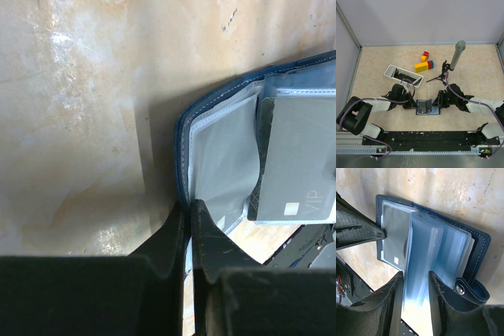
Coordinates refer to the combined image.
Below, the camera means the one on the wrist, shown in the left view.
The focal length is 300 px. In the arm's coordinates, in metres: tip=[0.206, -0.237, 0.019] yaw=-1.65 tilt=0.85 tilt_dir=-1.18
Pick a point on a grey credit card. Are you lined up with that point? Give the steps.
Grey credit card: pixel (308, 161)
Where the gripper would land, going straight down: (178, 200)
Offset right in the image ≈ 0.070 m
Offset up in the image ≈ 0.009 m
Image right, in the arm's axes = (cos(yaw), sin(yaw)) = (cos(-1.65), sin(-1.65)) = (-0.079, -0.997)
Image up, in the arm's axes = (-sin(yaw), cos(yaw)) = (0.997, -0.079)
Move = offset right × image right + offset up × image up = 0.070 × (-0.079, -0.997) + 0.009 × (0.997, -0.079) = (0.003, -0.071) m
Goal = tip + move = (0.206, -0.237) + (0.003, -0.071) = (0.209, -0.308) m
Distance to move = √(0.003² + (-0.071)²) = 0.071 m
Lined up (within 0.02 m)? 0.071 ≥ 0.02, so no
